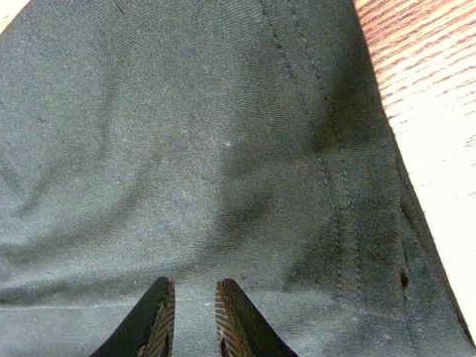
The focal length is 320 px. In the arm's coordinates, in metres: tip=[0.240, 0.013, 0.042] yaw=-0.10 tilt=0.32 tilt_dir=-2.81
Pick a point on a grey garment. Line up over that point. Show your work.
Grey garment: at (155, 143)
Where the gripper would land: (227, 201)
Offset right in the picture ≈ -0.032 m
Offset up in the picture ≈ 0.021 m
Picture right, in the arm's axes = (cos(yaw), sin(yaw)) = (cos(-0.10), sin(-0.10)) = (0.995, -0.100)
Picture up, in the arm's axes = (-sin(yaw), cos(yaw)) = (0.100, 0.995)
Move = offset right * picture right + offset up * picture up = -0.032 * (0.995, -0.100) + 0.021 * (0.100, 0.995) = (-0.030, 0.024) m
Target = tip + move = (0.240, 0.013) + (-0.030, 0.024) = (0.210, 0.037) m
Length of the move = sqrt((-0.030)^2 + 0.024^2) = 0.038 m
Lined up before the move (within 0.02 m)? 0.038 >= 0.02, so no
